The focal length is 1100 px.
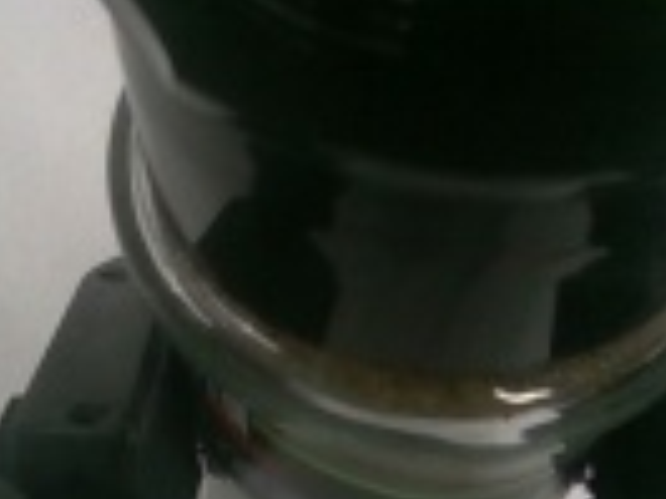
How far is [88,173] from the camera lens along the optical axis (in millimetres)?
166

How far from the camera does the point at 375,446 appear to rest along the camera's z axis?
0.193ft

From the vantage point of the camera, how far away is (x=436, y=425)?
58mm

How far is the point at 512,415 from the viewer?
5.9cm

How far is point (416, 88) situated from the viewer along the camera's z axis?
4.4 cm

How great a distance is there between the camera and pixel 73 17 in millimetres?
183

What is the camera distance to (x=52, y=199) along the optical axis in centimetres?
16.3

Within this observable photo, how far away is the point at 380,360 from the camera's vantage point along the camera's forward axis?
0.187 feet
